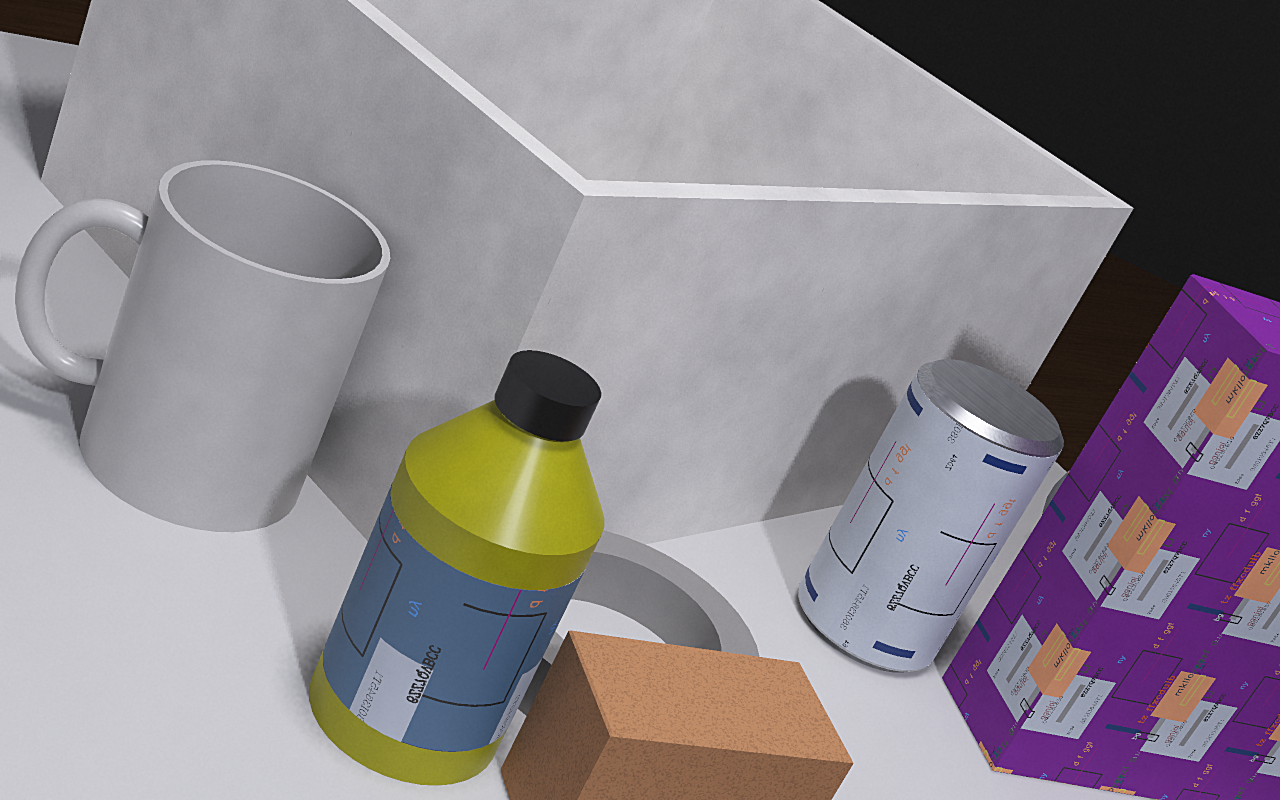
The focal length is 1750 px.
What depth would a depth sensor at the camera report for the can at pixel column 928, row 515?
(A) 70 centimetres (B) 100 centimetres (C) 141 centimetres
A
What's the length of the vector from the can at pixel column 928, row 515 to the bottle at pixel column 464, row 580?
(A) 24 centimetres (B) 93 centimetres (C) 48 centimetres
A
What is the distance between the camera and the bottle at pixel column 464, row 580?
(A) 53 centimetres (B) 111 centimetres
A
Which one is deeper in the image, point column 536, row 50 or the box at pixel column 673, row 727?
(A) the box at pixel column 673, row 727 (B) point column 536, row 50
B
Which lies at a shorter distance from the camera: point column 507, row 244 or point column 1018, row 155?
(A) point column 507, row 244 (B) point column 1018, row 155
A
